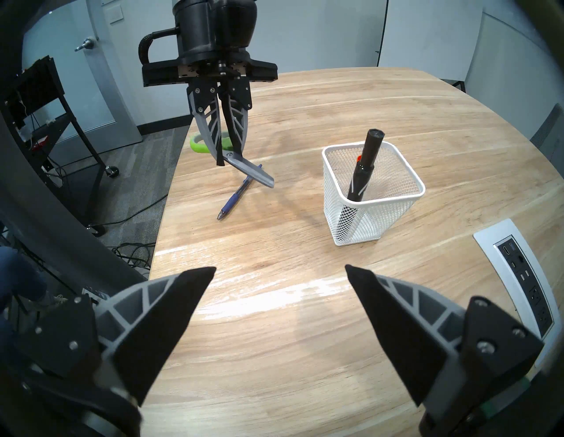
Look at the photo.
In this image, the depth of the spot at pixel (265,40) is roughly 1.59 metres.
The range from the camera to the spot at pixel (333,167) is 0.28 metres.
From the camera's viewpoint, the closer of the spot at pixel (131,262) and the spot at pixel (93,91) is the spot at pixel (131,262).
